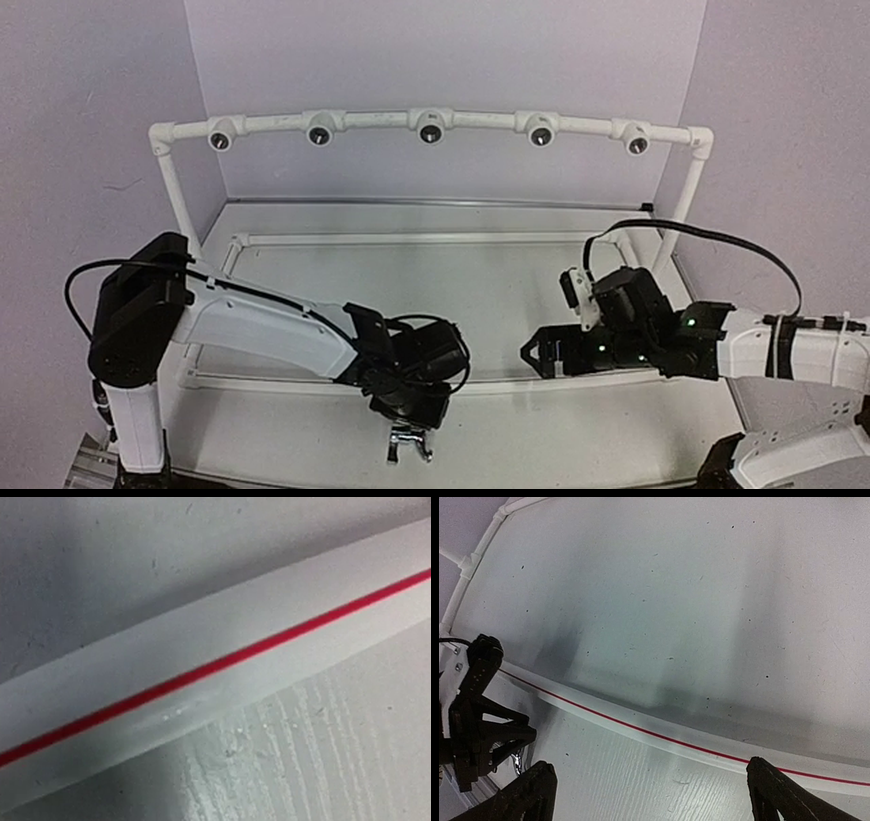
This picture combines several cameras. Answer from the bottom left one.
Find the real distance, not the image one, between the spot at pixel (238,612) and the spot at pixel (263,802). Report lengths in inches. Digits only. 2.0
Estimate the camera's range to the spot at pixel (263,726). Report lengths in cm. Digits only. 11.5
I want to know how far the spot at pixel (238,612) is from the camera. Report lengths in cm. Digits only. 11.3
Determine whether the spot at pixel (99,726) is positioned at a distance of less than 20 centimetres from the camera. yep
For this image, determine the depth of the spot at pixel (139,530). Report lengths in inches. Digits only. 4.2
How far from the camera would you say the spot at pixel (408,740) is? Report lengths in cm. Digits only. 12.8
